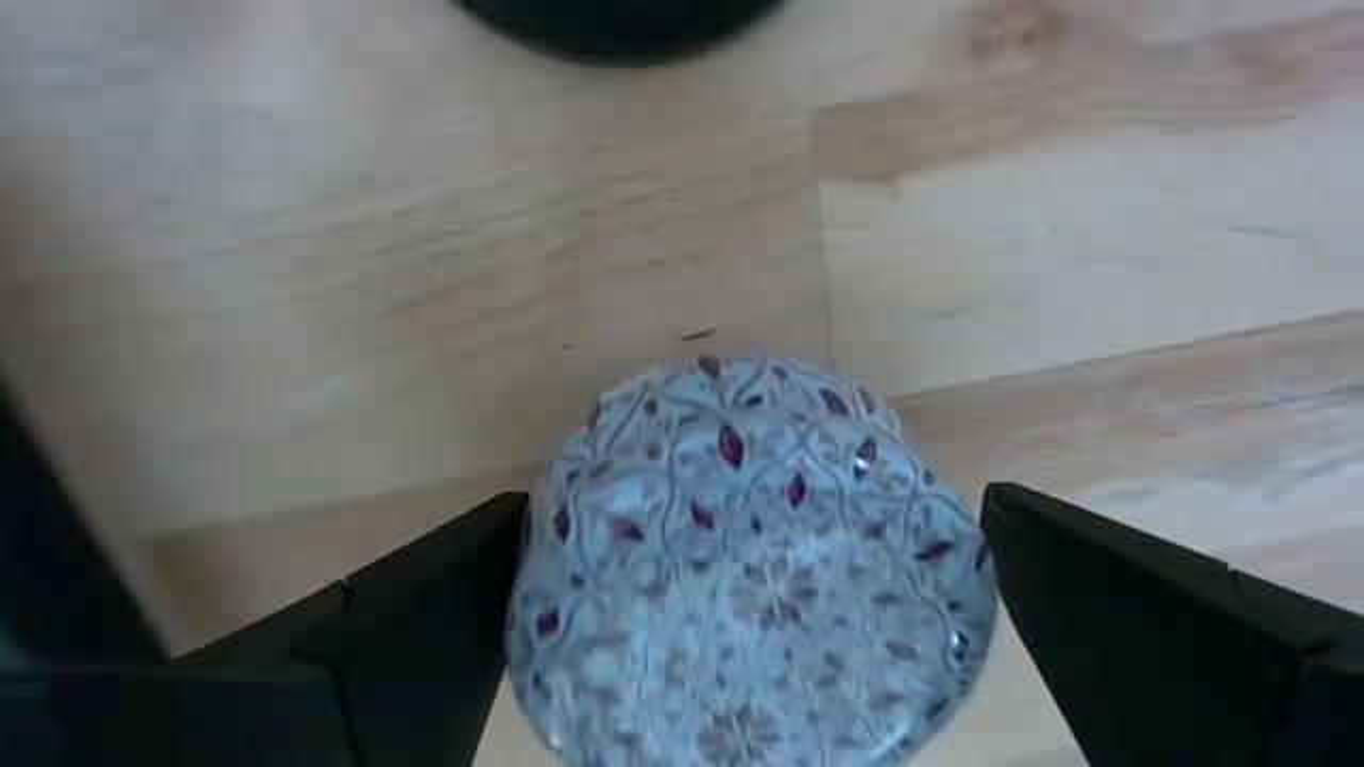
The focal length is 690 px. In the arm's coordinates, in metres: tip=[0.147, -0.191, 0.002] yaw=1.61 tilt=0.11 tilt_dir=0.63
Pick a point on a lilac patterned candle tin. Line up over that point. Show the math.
Lilac patterned candle tin: at (751, 625)
Spot straight below the gripper: (751, 510)
Gap right in the image ≈ -0.004 m
Gap up in the image ≈ 0.003 m
Image right, in the arm's axes = (cos(yaw), sin(yaw)) = (cos(1.61), sin(1.61)) = (-0.039, 0.999)
Image up, in the arm's axes = (-sin(yaw), cos(yaw)) = (-0.999, -0.039)
Move = gap right × image right + gap up × image up = -0.004 × (-0.039, 0.999) + 0.003 × (-0.999, -0.039) = (-0.003, -0.004) m
Target = tip + move = (0.147, -0.191) + (-0.003, -0.004) = (0.144, -0.195) m
Distance to move = √((-0.003)² + (-0.004)²) = 0.005 m
Lined up before the move (within 0.02 m)? 0.005 < 0.02, so yes
